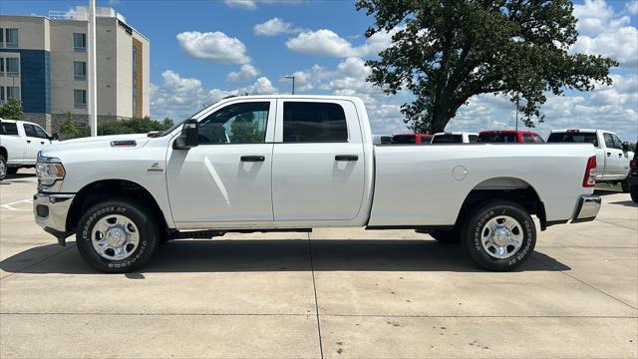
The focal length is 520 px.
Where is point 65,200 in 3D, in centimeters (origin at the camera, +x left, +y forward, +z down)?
(276, 566, 23)

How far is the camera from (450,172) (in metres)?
5.97

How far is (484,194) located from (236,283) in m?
3.14

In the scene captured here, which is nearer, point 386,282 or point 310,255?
point 386,282

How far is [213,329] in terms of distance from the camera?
4258 millimetres

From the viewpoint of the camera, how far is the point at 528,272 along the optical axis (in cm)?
624

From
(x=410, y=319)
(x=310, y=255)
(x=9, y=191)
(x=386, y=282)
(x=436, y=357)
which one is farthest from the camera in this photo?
(x=9, y=191)

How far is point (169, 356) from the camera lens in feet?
12.3

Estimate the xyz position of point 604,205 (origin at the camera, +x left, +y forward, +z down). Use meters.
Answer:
(-7.21, 13.14, 0.67)

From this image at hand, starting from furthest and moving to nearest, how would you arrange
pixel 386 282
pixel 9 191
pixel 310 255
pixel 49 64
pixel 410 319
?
pixel 49 64 → pixel 9 191 → pixel 310 255 → pixel 386 282 → pixel 410 319

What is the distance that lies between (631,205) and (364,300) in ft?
36.4

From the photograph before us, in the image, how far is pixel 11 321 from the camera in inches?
172

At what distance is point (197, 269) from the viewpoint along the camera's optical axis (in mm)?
6121

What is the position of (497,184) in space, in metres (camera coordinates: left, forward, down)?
(-2.14, 6.21, 0.07)

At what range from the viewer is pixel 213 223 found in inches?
231

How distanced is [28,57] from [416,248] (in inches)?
2696

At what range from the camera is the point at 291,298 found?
5.05 m

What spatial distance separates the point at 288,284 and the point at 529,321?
2370 millimetres

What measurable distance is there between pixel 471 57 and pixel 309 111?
2721cm

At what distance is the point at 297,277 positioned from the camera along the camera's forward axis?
578cm

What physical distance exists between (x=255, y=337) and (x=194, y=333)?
0.49m

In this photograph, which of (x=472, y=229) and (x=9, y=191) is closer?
(x=472, y=229)

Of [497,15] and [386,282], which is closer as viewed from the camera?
[386,282]
